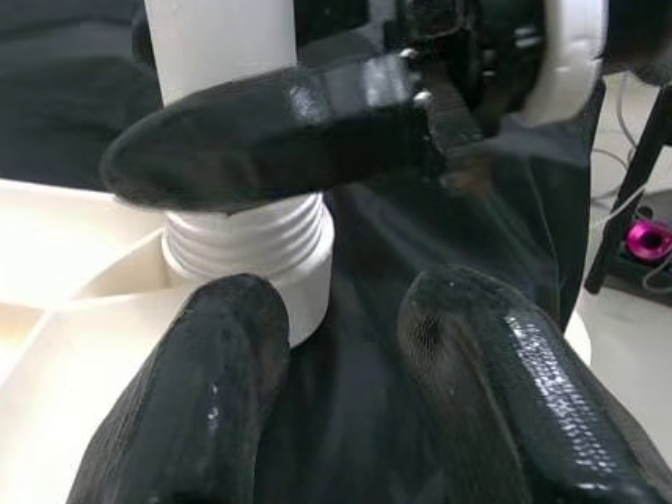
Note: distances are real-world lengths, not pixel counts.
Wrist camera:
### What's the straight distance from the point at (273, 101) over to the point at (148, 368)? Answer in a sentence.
As the crow flies, the point at (273, 101) to the point at (148, 368) is 7.4 cm.

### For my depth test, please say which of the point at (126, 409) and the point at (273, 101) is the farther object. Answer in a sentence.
Comparing the point at (126, 409) with the point at (273, 101), the object at greater depth is the point at (273, 101).

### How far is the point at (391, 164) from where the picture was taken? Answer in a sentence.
From where the picture was taken, the point at (391, 164) is about 14.1 cm away.

